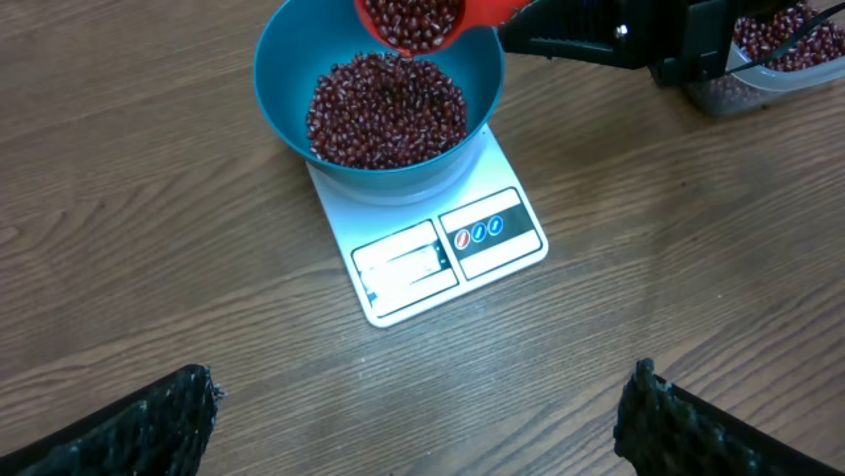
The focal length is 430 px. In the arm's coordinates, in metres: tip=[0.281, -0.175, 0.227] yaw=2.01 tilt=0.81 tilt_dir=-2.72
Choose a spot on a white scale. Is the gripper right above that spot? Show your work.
White scale: pixel (495, 187)
Going straight down, the gripper lands at: (412, 396)
Offset right in the picture: about 0.063 m
Offset up in the picture: about 0.158 m
Picture right, in the arm's axes = (cos(yaw), sin(yaw)) = (cos(2.01), sin(2.01)) = (-0.425, 0.905)
Picture up, in the arm's axes = (-sin(yaw), cos(yaw)) = (-0.905, -0.425)
Move = offset right * picture right + offset up * picture up = 0.063 * (-0.425, 0.905) + 0.158 * (-0.905, -0.425) = (-0.170, -0.010) m
Target = tip + move = (0.281, -0.175) + (-0.170, -0.010) = (0.111, -0.185) m
Distance to move = sqrt((-0.170)^2 + (-0.010)^2) = 0.170 m
Lined up (within 0.02 m)? 0.170 >= 0.02, so no
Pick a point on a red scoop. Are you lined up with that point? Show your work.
Red scoop: pixel (412, 20)
Going straight down, the gripper lands at: (412, 396)
Offset right in the picture: about -0.004 m
Offset up in the picture: about 0.202 m
Picture right, in the arm's axes = (cos(yaw), sin(yaw)) = (cos(2.01), sin(2.01)) = (-0.425, 0.905)
Picture up, in the arm's axes = (-sin(yaw), cos(yaw)) = (-0.905, -0.425)
Move = offset right * picture right + offset up * picture up = -0.004 * (-0.425, 0.905) + 0.202 * (-0.905, -0.425) = (-0.181, -0.089) m
Target = tip + move = (0.281, -0.175) + (-0.181, -0.089) = (0.100, -0.264) m
Distance to move = sqrt((-0.181)^2 + (-0.089)^2) = 0.202 m
Lined up (within 0.02 m)? 0.202 >= 0.02, so no
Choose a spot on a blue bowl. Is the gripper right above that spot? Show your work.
Blue bowl: pixel (284, 66)
Going straight down, the gripper lands at: (412, 396)
Offset right in the picture: about -0.097 m
Offset up in the picture: about 0.220 m
Picture right, in the arm's axes = (cos(yaw), sin(yaw)) = (cos(2.01), sin(2.01)) = (-0.425, 0.905)
Picture up, in the arm's axes = (-sin(yaw), cos(yaw)) = (-0.905, -0.425)
Move = offset right * picture right + offset up * picture up = -0.097 * (-0.425, 0.905) + 0.220 * (-0.905, -0.425) = (-0.158, -0.181) m
Target = tip + move = (0.281, -0.175) + (-0.158, -0.181) = (0.123, -0.356) m
Distance to move = sqrt((-0.158)^2 + (-0.181)^2) = 0.240 m
Lined up (within 0.02 m)? 0.240 >= 0.02, so no
